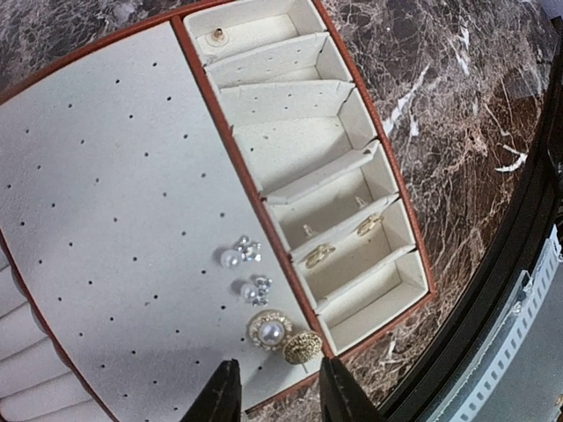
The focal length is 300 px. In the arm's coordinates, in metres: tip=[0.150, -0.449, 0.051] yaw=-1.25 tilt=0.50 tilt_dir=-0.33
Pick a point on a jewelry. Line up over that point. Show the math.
Jewelry: pixel (270, 327)
Going straight down, the gripper lands at: (270, 355)
Gap right in the picture: about 0.000 m
Gap up in the picture: about 0.013 m
Picture right, in the arm's axes = (cos(yaw), sin(yaw)) = (cos(-1.25), sin(-1.25)) = (0.315, -0.949)
Picture up, in the arm's axes = (-sin(yaw), cos(yaw)) = (0.949, 0.315)
Move = gap right * picture right + gap up * picture up = 0.000 * (0.315, -0.949) + 0.013 * (0.949, 0.315) = (0.012, 0.004) m
Target = tip + move = (0.150, -0.449) + (0.012, 0.004) = (0.162, -0.445) m
Distance to move = sqrt(0.012^2 + 0.004^2) = 0.013 m
Lined up to begin with (within 0.02 m)? 0.013 < 0.02, so yes
